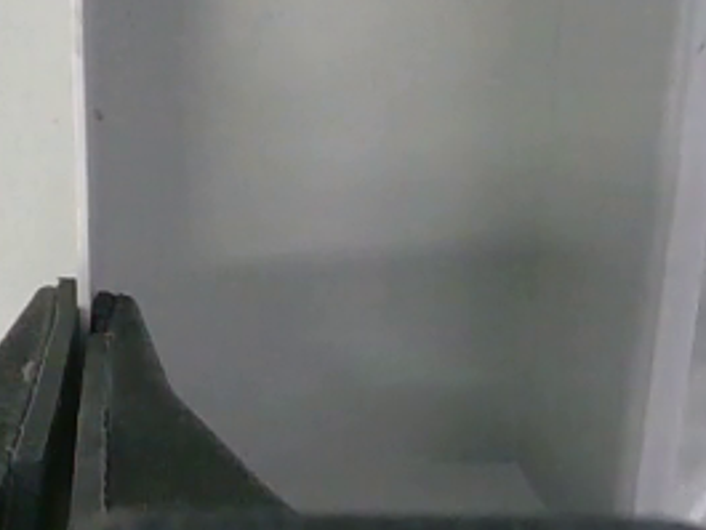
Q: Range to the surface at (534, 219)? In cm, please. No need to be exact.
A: It's 20 cm away.
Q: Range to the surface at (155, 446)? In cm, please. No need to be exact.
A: It's 9 cm away.
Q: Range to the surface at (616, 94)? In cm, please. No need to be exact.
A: It's 18 cm away.
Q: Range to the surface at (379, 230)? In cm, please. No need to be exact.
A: It's 20 cm away.
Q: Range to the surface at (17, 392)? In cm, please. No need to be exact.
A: It's 10 cm away.
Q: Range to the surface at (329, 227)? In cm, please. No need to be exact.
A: It's 19 cm away.
